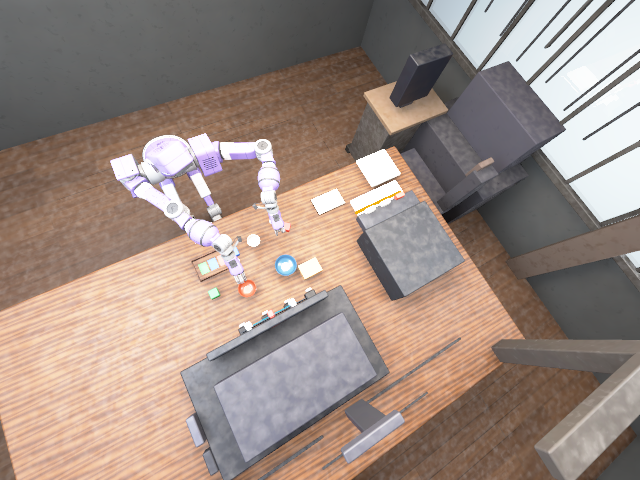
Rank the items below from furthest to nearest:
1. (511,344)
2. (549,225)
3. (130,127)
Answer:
(130,127) > (549,225) > (511,344)

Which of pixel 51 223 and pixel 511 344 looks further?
pixel 51 223

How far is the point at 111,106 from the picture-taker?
8.556 feet

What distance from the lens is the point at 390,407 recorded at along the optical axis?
1.60m

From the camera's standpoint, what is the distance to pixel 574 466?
0.86m

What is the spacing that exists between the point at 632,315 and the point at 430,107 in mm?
2110

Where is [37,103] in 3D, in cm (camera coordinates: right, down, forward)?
(-218.9, -105.8, 229.2)

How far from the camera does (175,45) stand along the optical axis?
242.0 cm

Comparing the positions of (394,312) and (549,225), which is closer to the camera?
(394,312)

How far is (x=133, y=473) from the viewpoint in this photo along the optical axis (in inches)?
53.40

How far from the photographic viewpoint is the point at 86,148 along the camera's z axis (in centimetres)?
258.2

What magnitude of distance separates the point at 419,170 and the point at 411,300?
1.16 meters

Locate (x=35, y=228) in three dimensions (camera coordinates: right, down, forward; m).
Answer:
(-2.230, -0.090, 2.318)

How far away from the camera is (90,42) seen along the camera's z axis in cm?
211.2

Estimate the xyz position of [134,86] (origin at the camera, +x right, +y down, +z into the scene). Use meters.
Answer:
(-1.601, -1.325, 2.552)

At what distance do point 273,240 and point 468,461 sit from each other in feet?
7.35

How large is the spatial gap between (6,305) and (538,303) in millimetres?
4333

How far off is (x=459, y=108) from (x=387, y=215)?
1188mm

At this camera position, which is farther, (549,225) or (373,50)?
(373,50)

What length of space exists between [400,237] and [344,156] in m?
1.50

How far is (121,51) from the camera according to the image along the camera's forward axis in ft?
7.42

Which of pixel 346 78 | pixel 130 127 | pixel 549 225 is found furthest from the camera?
pixel 346 78

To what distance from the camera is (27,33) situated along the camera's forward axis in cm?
190.1
